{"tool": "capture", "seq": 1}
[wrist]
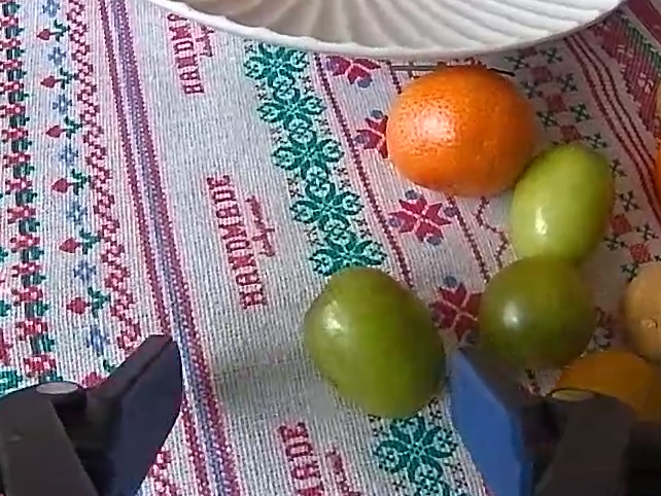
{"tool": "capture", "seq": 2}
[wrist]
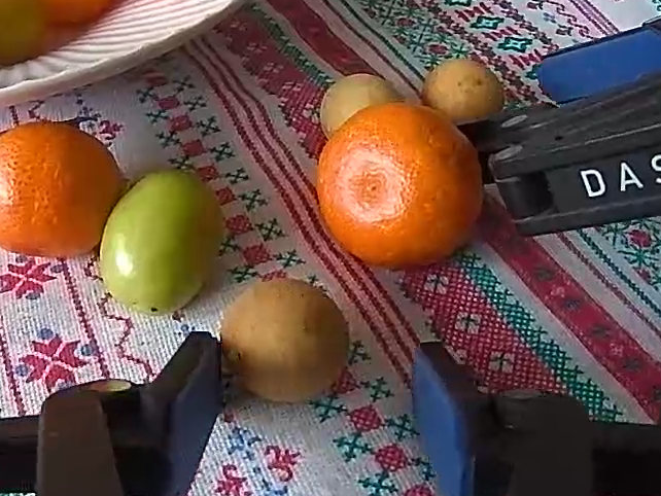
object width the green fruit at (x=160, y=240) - 2.7cm.
